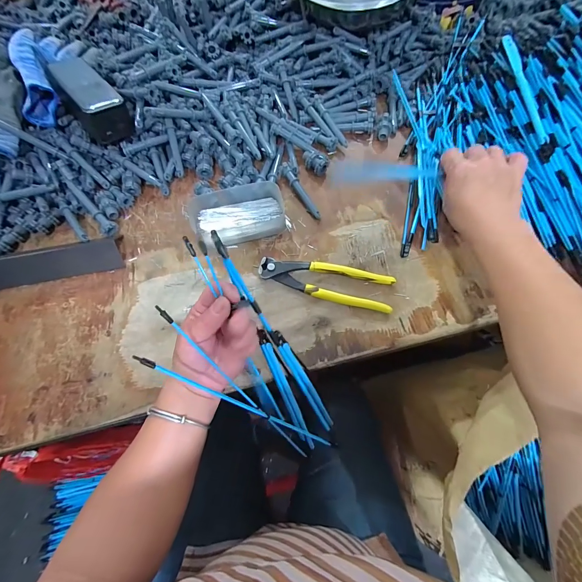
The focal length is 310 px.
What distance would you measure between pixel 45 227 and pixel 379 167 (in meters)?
0.476

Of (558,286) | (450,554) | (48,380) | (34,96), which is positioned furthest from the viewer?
(34,96)

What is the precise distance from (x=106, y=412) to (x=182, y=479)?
0.114 meters

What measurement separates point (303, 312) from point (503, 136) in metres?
0.362

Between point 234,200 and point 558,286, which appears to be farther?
point 234,200

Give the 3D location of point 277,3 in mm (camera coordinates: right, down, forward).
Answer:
(-25, -508, 546)

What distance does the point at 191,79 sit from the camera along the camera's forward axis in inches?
18.81

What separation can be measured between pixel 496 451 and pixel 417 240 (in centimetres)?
25.5

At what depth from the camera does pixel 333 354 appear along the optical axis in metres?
0.354

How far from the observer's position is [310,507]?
1.475 feet

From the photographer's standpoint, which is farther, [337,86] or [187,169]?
[337,86]

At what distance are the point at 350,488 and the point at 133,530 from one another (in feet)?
0.909

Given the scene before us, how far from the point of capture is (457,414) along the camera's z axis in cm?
41.9

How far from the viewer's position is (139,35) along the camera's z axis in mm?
491

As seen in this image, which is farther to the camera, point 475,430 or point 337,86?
point 337,86

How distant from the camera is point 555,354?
0.240 m

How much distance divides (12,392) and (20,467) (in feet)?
0.493

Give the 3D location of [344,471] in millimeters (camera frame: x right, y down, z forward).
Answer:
(75, 255, 435)

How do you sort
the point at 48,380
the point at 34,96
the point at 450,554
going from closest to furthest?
the point at 450,554 < the point at 48,380 < the point at 34,96

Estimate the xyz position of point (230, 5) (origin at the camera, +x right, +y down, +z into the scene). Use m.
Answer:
(-0.103, -0.491, 0.530)

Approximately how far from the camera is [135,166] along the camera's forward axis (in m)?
0.438

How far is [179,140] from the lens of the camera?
447 millimetres

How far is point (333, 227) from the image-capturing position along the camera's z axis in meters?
0.420
